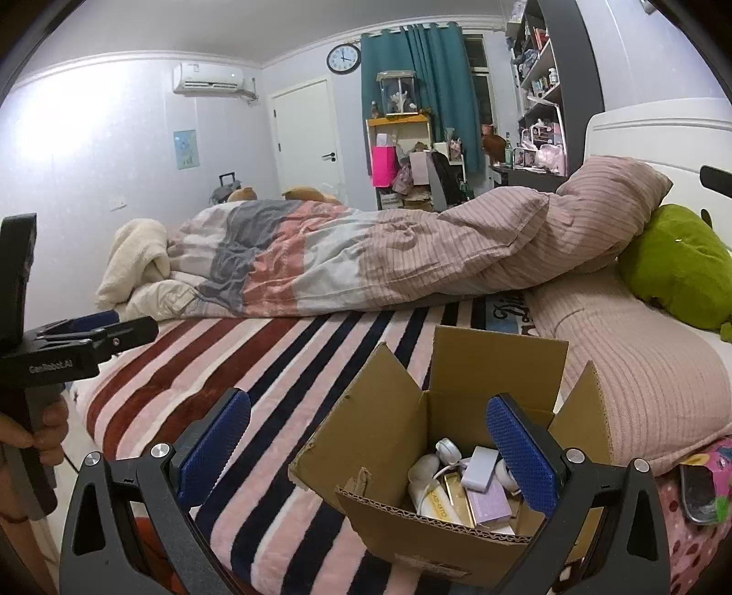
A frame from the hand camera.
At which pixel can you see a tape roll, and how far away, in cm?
Can't see any tape roll.
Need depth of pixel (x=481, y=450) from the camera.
25.2 centimeters.
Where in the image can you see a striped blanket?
(x=275, y=366)
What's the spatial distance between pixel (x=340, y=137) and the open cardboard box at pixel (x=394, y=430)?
323.8 centimeters.
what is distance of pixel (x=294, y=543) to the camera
21.5 centimeters.
